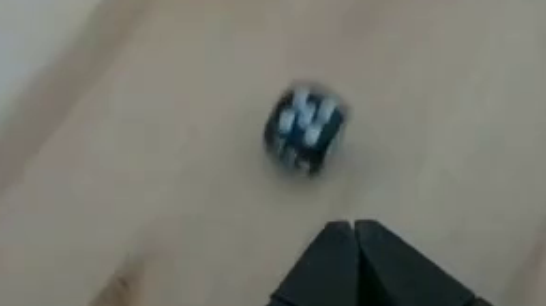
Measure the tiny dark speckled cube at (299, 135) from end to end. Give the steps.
Actual size ≈ 1.9 cm
Opposite edges: (281, 167), (325, 90)
Apparent size = √((325 - 281)² + (167 - 90)²) = 89 px
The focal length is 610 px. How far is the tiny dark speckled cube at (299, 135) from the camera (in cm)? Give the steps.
Distance from the camera = focal length · actual size / apparent size = 610 · 1.9 / 89 = 13.0 cm
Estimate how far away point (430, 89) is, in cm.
14.0
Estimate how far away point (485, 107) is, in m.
0.138
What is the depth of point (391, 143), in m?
0.134
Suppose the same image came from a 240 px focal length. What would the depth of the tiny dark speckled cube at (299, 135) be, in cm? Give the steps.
Distance from the camera = focal length · actual size / apparent size = 240 · 1.9 / 89 = 5.1 cm
